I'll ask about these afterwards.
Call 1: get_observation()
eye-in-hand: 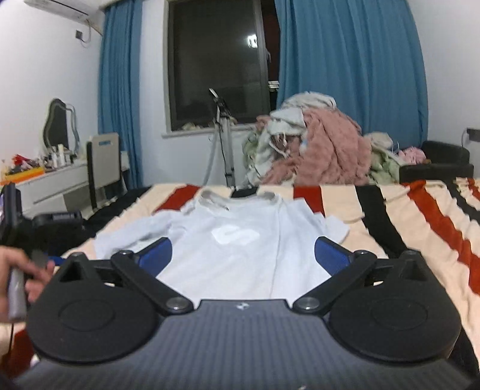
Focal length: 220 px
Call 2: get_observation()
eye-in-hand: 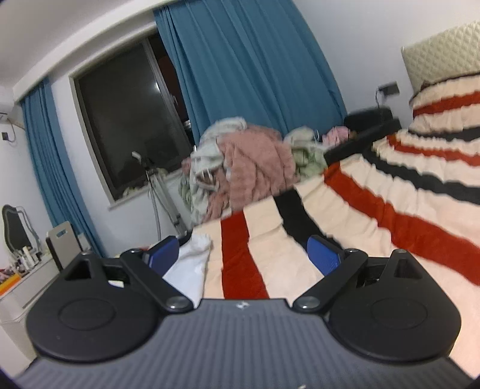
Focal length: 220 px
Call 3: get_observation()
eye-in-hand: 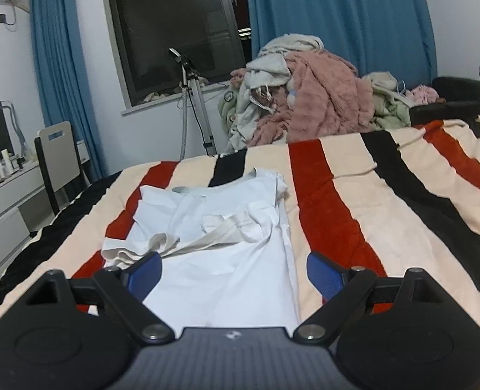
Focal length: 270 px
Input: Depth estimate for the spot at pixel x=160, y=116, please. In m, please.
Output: 1.83
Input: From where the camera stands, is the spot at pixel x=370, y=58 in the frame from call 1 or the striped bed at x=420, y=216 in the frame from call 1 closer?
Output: striped bed at x=420, y=216 in the frame from call 1
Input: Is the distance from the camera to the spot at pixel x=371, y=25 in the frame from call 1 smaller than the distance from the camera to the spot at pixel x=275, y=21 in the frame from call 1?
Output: Yes
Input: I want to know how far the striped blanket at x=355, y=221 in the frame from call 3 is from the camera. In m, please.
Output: 0.39
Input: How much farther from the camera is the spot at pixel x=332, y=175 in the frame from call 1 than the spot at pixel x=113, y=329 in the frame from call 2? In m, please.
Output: 1.09
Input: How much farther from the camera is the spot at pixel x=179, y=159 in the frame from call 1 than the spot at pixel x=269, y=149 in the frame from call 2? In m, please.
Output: 0.60
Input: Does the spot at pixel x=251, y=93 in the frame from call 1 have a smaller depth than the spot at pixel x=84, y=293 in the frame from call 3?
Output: No
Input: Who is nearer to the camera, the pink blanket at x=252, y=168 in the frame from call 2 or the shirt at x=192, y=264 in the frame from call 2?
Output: shirt
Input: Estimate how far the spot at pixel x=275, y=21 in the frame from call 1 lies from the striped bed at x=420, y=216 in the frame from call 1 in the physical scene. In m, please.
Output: 1.99
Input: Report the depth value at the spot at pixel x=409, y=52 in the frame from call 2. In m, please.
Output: 0.85
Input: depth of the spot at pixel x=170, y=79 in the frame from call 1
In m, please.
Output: 1.85
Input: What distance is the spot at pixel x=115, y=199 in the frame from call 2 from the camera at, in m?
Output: 1.91
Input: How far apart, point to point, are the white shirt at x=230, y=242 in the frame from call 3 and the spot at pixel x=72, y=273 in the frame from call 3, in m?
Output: 0.28
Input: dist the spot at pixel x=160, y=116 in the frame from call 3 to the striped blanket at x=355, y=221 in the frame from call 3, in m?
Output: 1.74
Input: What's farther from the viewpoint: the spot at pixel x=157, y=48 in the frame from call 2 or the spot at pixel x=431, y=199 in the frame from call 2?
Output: spot at pixel x=157, y=48 in the frame from call 2
